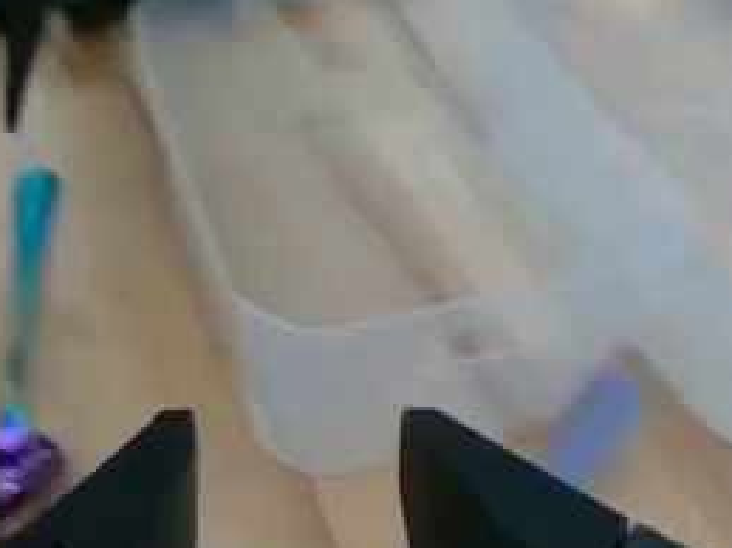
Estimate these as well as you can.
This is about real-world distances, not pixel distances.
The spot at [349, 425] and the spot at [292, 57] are 261 millimeters apart.
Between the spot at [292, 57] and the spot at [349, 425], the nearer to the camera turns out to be the spot at [349, 425].
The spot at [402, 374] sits 273 millimeters from the camera.
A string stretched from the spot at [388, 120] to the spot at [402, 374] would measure 209 millimeters.
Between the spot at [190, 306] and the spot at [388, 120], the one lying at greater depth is the spot at [388, 120].
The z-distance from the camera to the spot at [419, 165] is 430 millimeters.
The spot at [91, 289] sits 360 millimeters from the camera.
